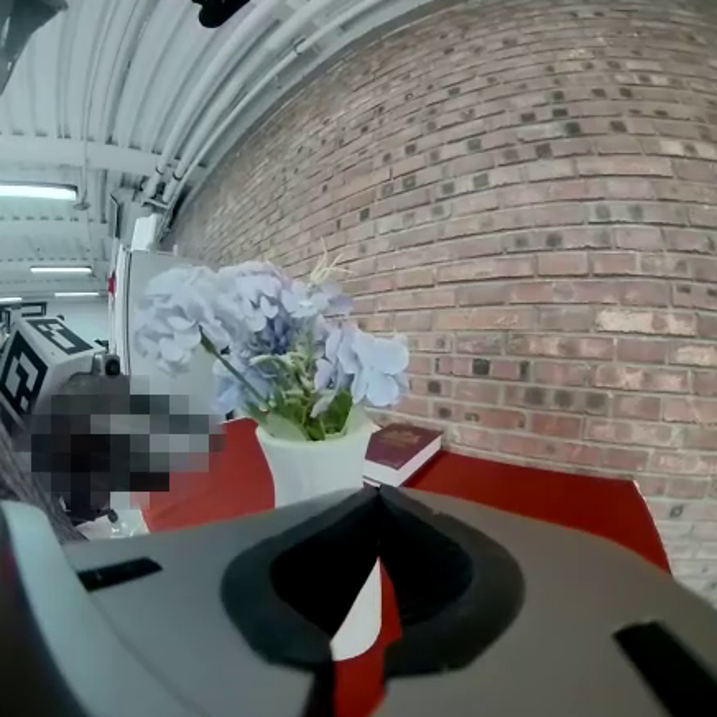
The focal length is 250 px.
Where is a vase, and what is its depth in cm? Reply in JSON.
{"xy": [305, 469], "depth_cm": 14.5}
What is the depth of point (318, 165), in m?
0.806
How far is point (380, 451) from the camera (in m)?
0.514
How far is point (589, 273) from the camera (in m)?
0.406
